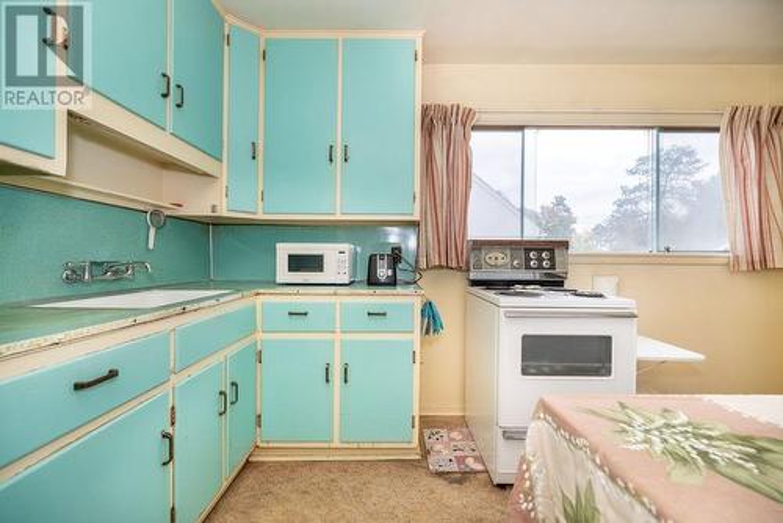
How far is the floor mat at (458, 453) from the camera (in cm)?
206.4
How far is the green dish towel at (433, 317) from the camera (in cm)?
229.7
